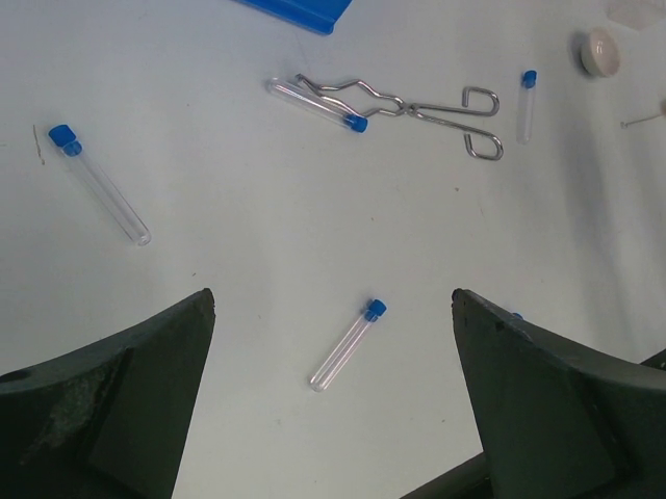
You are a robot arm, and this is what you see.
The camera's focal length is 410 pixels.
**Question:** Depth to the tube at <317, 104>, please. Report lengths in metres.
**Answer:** 0.339m

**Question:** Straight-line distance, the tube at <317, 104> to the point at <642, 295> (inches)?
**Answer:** 19.0in

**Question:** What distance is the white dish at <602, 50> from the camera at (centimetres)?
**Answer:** 50.6cm

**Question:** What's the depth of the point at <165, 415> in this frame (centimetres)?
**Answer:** 10.8cm

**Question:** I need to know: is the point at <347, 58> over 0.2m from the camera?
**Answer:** yep

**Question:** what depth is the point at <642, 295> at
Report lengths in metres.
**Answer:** 0.519m

